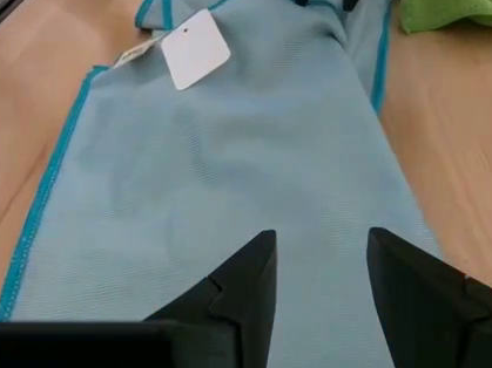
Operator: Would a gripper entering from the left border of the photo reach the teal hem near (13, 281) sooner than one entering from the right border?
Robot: yes
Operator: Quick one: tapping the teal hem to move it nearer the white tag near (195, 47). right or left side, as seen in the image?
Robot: left
